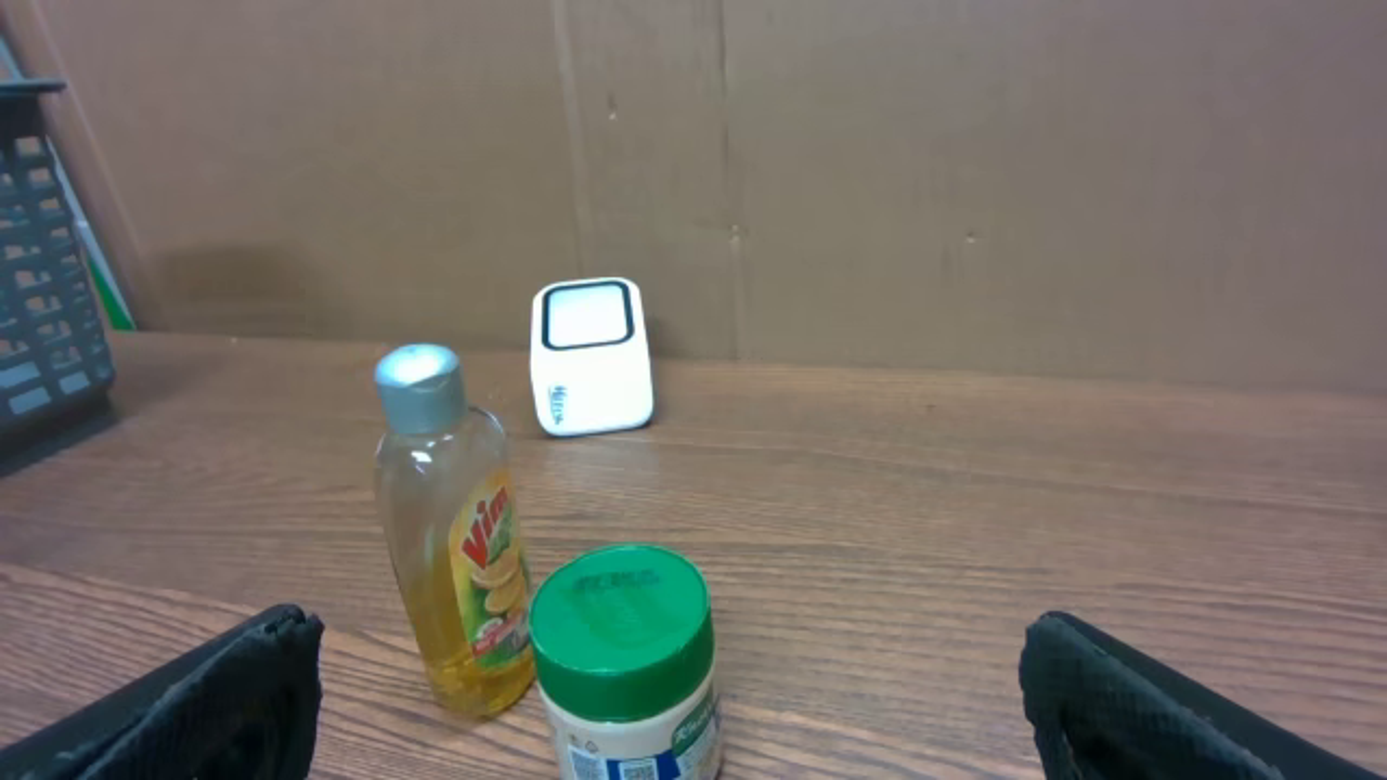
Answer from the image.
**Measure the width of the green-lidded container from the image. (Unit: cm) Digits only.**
6.1

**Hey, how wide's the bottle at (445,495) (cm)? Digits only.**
5.0

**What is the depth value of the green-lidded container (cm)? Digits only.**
25.1

